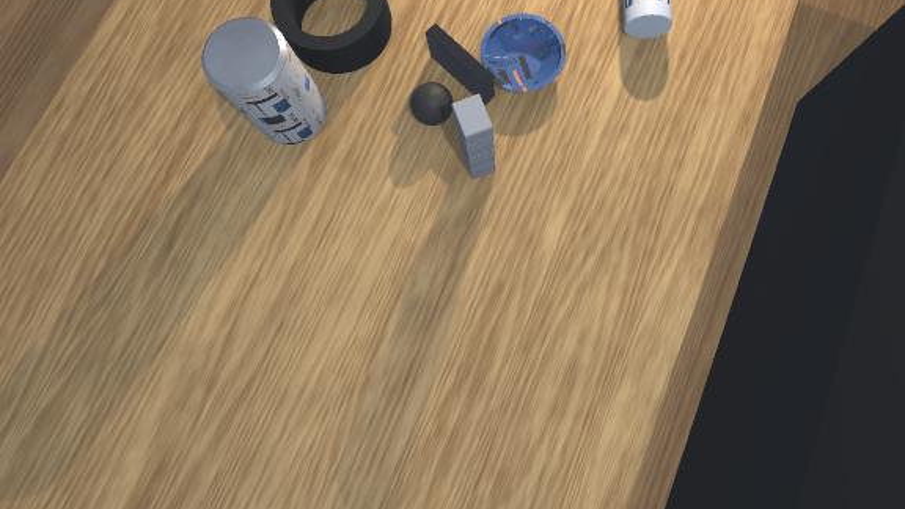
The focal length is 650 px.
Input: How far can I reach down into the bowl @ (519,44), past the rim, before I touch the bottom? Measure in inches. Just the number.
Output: 0.8
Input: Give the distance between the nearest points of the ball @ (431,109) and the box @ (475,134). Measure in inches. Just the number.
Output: 1.1
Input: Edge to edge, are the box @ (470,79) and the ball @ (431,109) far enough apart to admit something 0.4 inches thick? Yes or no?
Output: yes
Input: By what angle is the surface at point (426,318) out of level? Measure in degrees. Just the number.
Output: 0
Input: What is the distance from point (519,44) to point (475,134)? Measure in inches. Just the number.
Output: 6.9
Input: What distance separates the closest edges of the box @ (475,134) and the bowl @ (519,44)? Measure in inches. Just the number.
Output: 2.0
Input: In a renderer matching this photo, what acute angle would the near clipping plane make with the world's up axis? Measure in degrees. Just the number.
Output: 79
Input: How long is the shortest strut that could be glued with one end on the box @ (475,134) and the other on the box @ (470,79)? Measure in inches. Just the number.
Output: 1.5
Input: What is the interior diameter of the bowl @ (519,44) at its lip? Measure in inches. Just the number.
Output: 2.8
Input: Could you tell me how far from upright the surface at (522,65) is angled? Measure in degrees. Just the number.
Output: 90
